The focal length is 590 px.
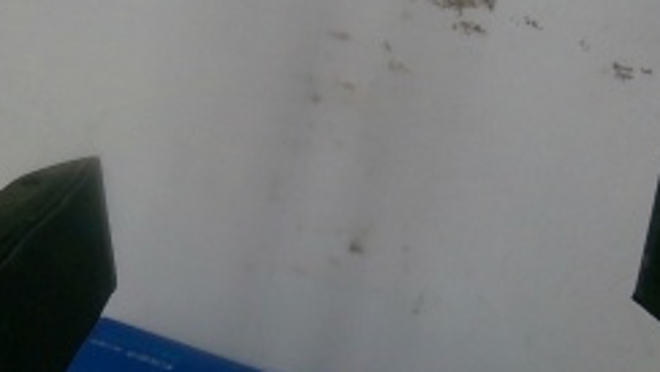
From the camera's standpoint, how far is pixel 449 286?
289 millimetres

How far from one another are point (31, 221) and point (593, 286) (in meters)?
0.260

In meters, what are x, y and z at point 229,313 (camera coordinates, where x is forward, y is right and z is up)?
(0.315, -0.054, -0.068)

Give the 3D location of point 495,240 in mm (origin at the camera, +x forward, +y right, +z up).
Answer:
(280, 78, -25)

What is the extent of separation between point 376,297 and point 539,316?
7.7cm

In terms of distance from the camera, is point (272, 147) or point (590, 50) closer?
point (590, 50)

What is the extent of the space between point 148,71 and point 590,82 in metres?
0.213

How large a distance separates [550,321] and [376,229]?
9.2 centimetres

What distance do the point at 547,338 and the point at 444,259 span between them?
61 mm

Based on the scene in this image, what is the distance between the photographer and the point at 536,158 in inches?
10.62

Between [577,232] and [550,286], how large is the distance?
0.029 m

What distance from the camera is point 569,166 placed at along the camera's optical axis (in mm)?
268

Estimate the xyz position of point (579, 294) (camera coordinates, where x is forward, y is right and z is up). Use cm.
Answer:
(27.7, 11.5, -5.0)

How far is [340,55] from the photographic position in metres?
0.279

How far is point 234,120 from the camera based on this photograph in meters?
0.295

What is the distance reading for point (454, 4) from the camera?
26.4 cm

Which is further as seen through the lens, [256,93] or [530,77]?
[256,93]

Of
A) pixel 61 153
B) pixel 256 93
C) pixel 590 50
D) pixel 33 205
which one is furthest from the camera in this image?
pixel 61 153

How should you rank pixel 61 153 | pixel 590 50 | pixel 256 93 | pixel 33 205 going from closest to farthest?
pixel 33 205, pixel 590 50, pixel 256 93, pixel 61 153

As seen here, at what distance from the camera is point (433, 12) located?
0.267 metres

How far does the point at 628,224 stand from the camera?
10.53 inches

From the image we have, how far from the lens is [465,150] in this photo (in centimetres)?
27.5

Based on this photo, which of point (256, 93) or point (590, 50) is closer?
point (590, 50)
